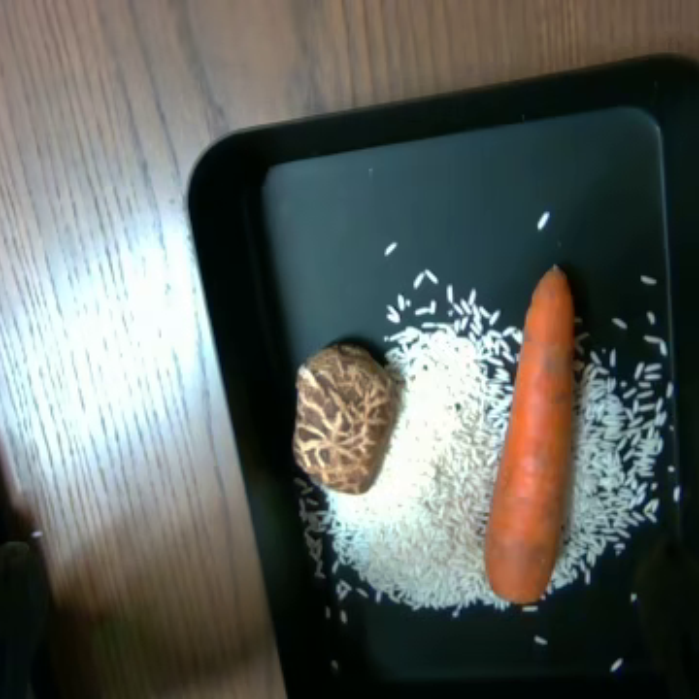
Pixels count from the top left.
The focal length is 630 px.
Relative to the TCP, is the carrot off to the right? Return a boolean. True
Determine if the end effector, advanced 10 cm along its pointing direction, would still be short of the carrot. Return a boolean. True
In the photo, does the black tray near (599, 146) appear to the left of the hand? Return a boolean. False
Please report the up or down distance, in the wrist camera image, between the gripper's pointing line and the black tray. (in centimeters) 3.7 up
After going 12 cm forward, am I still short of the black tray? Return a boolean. True
